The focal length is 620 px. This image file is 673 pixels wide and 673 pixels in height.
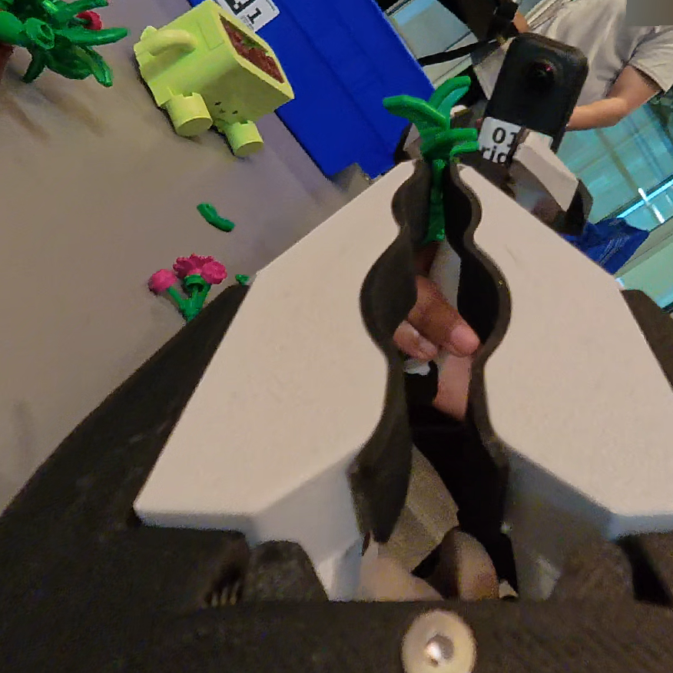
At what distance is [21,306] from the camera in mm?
156

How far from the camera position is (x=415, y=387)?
0.292m

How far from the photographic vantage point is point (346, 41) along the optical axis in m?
0.400

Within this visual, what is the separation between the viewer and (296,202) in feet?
1.197

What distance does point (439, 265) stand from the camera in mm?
271

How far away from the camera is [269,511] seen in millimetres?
71

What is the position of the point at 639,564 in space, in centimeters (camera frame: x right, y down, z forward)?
(3.0, 2.2, 6.1)

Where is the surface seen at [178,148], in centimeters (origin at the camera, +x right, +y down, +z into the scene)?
(-6.5, -8.2, 27.0)

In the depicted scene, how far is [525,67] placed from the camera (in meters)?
0.298

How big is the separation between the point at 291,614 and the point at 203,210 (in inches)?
8.45

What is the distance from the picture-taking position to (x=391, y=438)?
3.00 inches

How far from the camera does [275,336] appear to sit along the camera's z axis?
0.090 metres

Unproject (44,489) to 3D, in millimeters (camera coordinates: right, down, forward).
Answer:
(-30, 15, 77)
